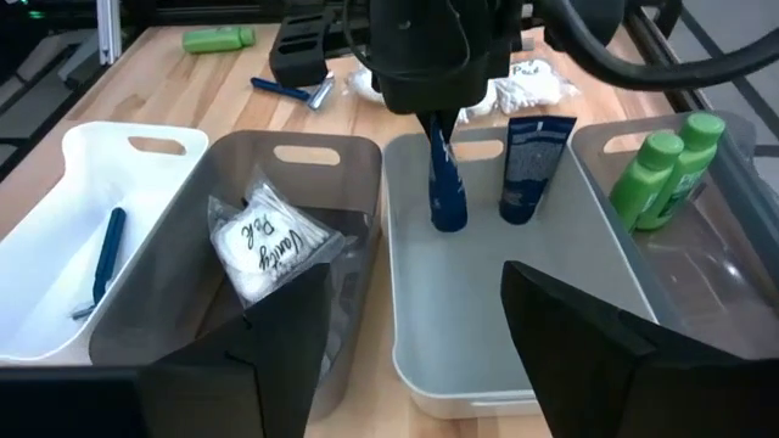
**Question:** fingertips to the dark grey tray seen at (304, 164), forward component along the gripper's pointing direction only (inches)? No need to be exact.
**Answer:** 9 inches.

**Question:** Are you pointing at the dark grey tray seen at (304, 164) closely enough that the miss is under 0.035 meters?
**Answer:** No.

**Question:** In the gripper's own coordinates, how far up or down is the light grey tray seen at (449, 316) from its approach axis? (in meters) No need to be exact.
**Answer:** Down 0.12 meters.

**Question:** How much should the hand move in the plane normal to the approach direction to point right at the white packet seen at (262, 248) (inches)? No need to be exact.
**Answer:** In the gripper frame, pointing the fingers straight at the white packet seen at (262, 248) calls for a shift of 4 inches left and 3 inches down.

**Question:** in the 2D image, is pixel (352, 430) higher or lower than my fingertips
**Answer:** Pixel (352, 430) is lower in the 2D image.

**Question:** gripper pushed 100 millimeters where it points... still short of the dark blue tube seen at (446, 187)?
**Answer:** Yes.

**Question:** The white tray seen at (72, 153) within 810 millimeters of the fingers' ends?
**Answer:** Yes.

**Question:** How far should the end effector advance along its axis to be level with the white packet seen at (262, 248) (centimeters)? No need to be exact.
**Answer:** 18 centimeters.

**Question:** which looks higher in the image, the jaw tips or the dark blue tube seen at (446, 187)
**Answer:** In the image, the dark blue tube seen at (446, 187) appears higher than the jaw tips.

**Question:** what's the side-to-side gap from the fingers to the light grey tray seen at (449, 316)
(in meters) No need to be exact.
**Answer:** Right 0.04 meters.

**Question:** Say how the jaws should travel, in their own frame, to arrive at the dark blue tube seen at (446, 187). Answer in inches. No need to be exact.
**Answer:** Right 1 inch, then down 1 inch, then forward 7 inches.

